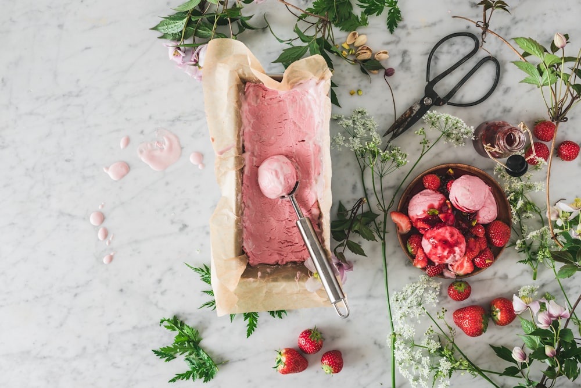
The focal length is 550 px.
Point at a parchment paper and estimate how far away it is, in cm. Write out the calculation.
Location: (228, 171)
Endpoints: (241, 43), (260, 309)
Size in pixels = √((260 − 241)² + (309 − 43)²) = 267 px
True size ≈ 31.9 cm
Distance = focal length × true size / size in pixels = 550 × 31.9 / 267 = 65.7 cm
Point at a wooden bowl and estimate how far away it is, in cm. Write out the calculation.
Location: (456, 173)
Endpoints: (400, 201), (509, 205)
Size in pixels = √((509 − 400)² + (205 − 201)²) = 109 px
True size ≈ 13.9 cm
Distance = focal length × true size / size in pixels = 550 × 13.9 / 109 = 70.1 cm
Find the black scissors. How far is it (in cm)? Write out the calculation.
Location: (434, 96)
Endpoints: (386, 145), (491, 56)
Size in pixels = √((491 − 386)² + (145 − 56)²) = 138 px
True size ≈ 17.7 cm
Distance = focal length × true size / size in pixels = 550 × 17.7 / 138 = 70.5 cm
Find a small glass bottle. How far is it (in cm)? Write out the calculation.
Location: (498, 139)
Endpoints: (472, 140), (526, 140)
Size in pixels = 526 − 472 = 54 px
True size ≈ 6.7 cm
Distance = focal length × true size / size in pixels = 550 × 6.7 / 54 = 68.2 cm
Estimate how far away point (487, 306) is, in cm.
73.8
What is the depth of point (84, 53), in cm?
71.5
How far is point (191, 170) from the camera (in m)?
0.722
